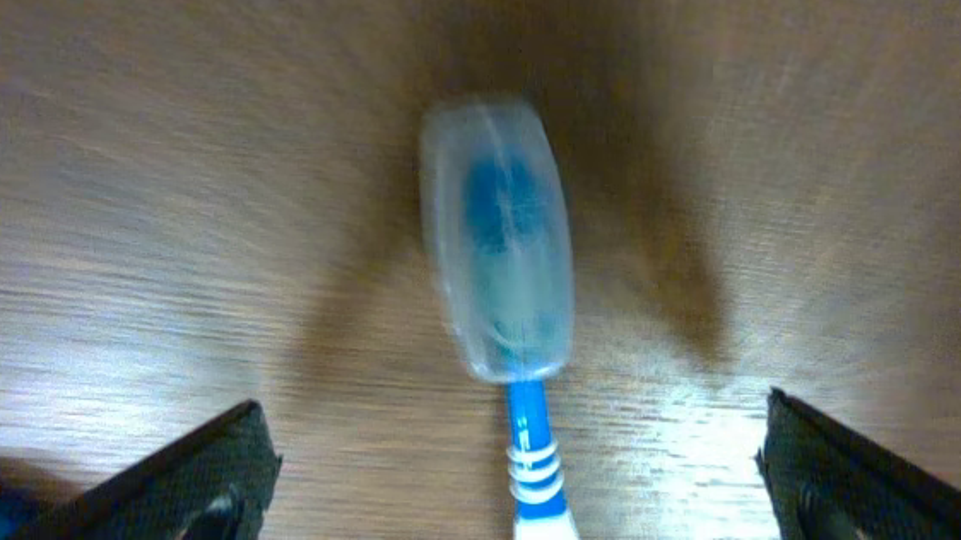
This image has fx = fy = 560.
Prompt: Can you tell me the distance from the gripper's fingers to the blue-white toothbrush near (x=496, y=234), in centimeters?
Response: 3.7

